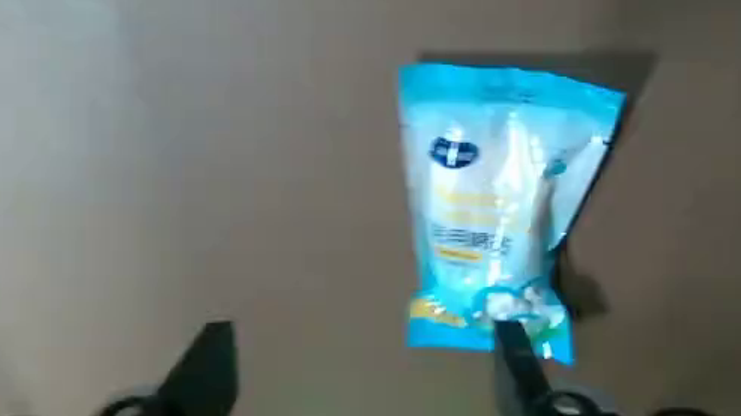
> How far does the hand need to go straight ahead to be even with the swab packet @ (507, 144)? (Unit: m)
0.11m
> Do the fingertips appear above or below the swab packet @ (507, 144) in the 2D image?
below
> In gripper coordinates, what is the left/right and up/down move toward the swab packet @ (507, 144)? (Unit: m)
0.06m right and 0.04m up
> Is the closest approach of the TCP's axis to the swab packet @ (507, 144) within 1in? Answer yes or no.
no
